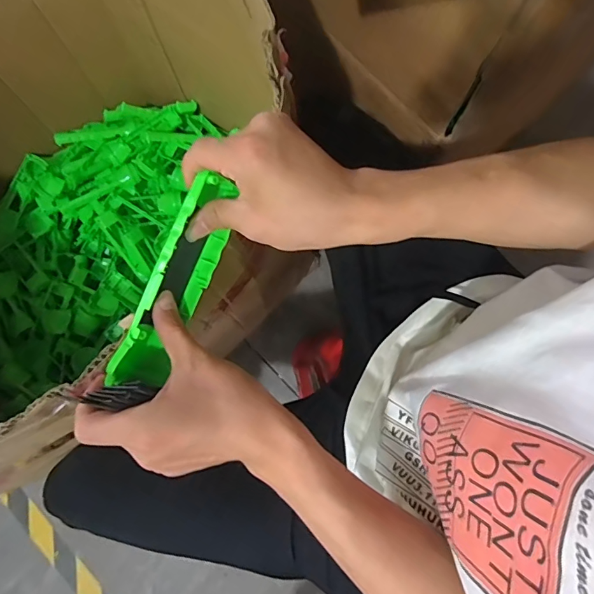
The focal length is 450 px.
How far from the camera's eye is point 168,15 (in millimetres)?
684

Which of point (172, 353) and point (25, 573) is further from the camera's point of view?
point (25, 573)

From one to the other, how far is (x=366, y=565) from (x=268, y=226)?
0.767ft

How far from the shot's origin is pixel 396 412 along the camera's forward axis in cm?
40.2

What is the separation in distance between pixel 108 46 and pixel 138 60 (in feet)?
0.216

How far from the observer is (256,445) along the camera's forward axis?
0.295m

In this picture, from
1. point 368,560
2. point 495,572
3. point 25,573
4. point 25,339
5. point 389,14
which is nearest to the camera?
point 495,572

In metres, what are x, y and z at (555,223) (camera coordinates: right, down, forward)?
(0.181, -0.051, 0.311)

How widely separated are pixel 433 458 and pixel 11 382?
789 mm

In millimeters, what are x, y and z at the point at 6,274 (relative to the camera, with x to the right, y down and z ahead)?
(-557, -44, 858)

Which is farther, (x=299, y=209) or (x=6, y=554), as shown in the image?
(x=6, y=554)

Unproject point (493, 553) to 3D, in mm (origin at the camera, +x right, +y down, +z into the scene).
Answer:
(109, 142, 245)

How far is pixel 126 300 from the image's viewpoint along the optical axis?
2.829 ft

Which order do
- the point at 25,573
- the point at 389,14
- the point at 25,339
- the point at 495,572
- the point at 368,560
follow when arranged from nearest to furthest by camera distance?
the point at 495,572, the point at 368,560, the point at 389,14, the point at 25,339, the point at 25,573

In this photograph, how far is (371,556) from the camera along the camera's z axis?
29.4cm

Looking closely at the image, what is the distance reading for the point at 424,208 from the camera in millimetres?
291

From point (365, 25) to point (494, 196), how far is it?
15.30 inches

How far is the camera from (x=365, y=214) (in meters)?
0.285

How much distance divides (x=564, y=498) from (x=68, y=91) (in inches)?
38.12

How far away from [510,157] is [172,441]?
297 millimetres

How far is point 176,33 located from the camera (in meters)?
0.720

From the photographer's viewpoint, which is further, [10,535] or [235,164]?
[10,535]

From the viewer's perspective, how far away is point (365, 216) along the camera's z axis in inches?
11.23
